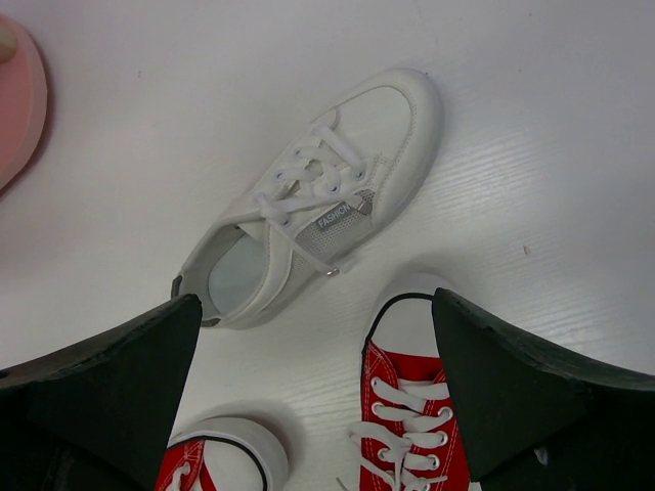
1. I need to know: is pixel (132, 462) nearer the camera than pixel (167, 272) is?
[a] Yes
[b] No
[a] Yes
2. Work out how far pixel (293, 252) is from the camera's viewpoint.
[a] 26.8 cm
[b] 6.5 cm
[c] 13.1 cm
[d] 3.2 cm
[a] 26.8 cm
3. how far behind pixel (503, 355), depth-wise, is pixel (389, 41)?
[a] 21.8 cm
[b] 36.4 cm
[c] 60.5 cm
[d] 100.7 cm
[a] 21.8 cm
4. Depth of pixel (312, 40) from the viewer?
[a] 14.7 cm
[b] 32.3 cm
[b] 32.3 cm
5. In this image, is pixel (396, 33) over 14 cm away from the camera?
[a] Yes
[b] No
[a] Yes
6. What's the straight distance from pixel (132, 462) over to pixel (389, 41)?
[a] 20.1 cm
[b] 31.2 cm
[b] 31.2 cm
